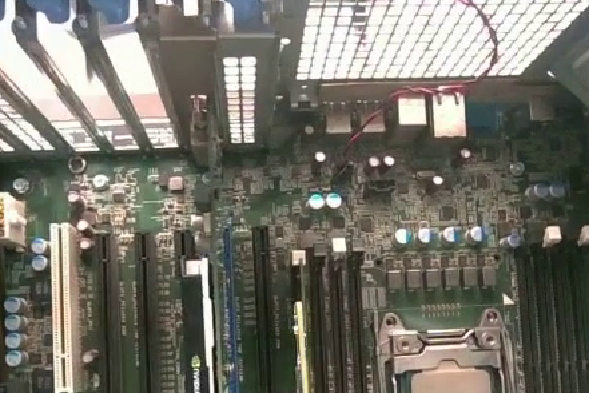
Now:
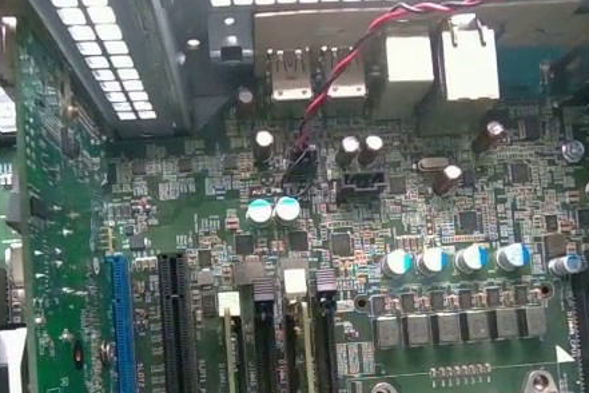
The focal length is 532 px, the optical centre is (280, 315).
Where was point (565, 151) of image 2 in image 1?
[512, 168]
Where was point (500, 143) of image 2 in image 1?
[470, 162]
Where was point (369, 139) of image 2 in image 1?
[385, 158]
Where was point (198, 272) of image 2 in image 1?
[275, 239]
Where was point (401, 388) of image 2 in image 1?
[402, 317]
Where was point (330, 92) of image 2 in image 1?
[363, 130]
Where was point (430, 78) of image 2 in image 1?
[424, 123]
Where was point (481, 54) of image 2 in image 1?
[455, 109]
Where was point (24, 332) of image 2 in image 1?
[206, 259]
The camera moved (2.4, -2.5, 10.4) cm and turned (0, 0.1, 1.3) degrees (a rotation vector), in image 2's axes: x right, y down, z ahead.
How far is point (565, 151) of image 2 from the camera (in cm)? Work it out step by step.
Same point in image 1: (512, 168)
Lens distortion: small
Without the rotation = (512, 168) rotated by (0, -0.1, -1.3) degrees = (508, 163)
Disparity in x = 508 − 565 = -57 px
Pixels from centre = 508 − 280 = 228 px
Depth = (focal length × move right − pixels from centre × move ahead) / disparity = (532 × 2.4 − 228 × 10.4) / (-57) = (1276.8 − 2371.2) / (-57) = -1094.4 / (-57) = 19.2 cm
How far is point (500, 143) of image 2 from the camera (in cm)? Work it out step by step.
Same point in image 1: (470, 162)
Lens distortion: small
Without the rotation = (470, 162) rotated by (0, -0.1, -1.3) degrees = (465, 158)
Disparity in x = 465 − 500 = -35 px
Pixels from centre = 465 − 280 = 185 px
Depth = (focal length × move right − pixels from centre × move ahead) / disparity = (532 × 2.4 − 185 × 10.4) / (-35) = (1276.8 − 1924) / (-35) = -647.2 / (-35) = 18.5 cm
